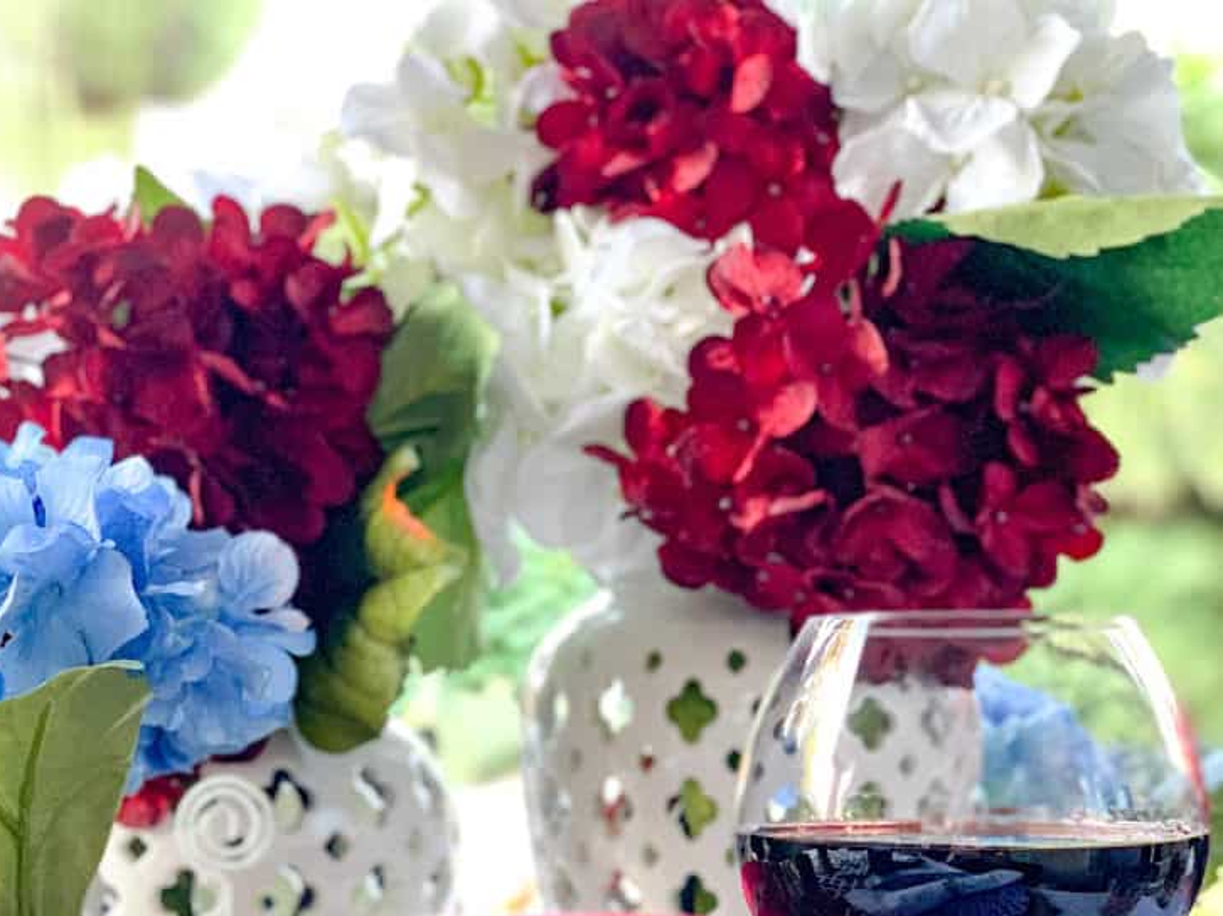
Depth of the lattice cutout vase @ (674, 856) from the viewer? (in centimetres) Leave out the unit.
105.6
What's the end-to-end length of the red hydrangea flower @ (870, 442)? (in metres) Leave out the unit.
0.151
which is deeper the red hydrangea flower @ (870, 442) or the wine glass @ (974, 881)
red hydrangea flower
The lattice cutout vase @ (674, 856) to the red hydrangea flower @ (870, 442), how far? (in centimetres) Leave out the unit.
14.6
